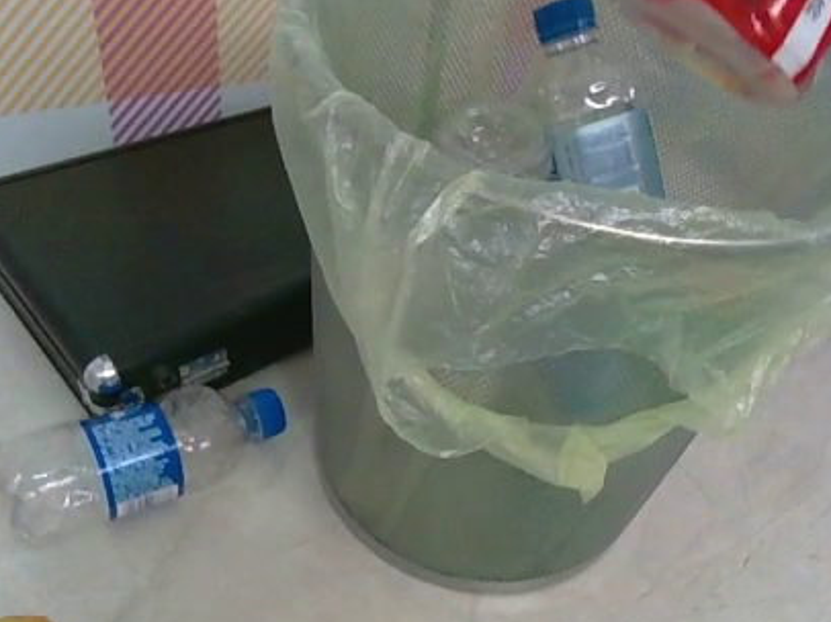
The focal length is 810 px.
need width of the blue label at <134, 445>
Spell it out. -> four centimetres
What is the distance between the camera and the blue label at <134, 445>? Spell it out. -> forty-three centimetres
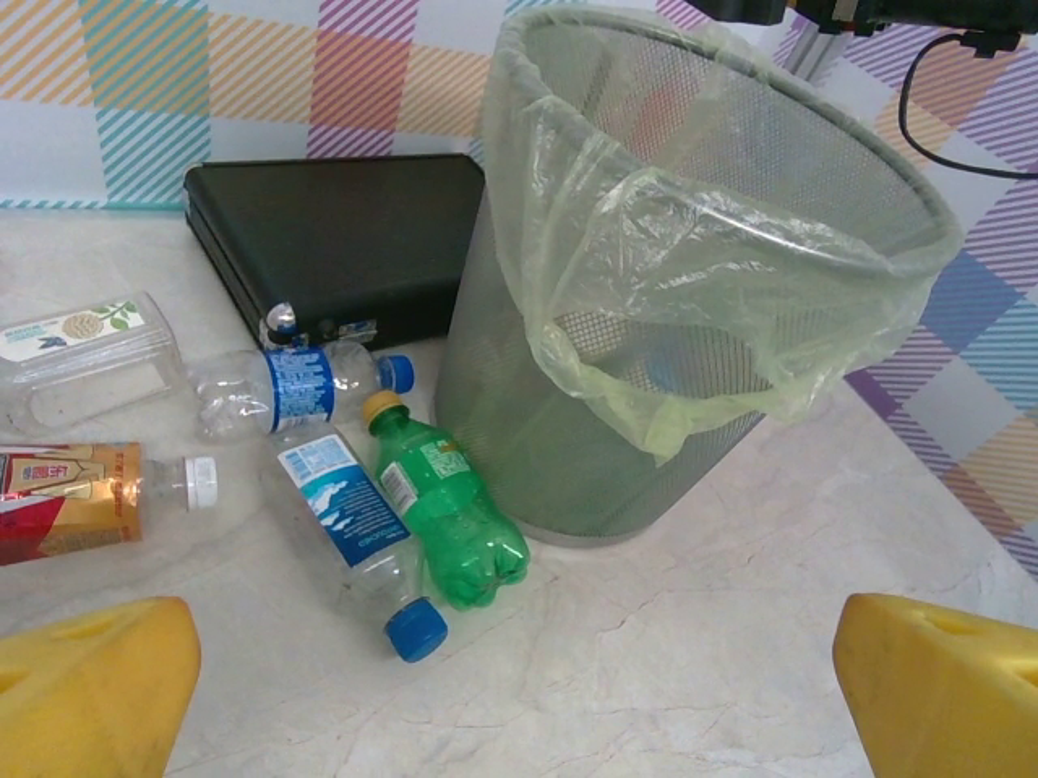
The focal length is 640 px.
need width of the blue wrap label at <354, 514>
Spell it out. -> four centimetres
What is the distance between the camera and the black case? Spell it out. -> fifty-one centimetres
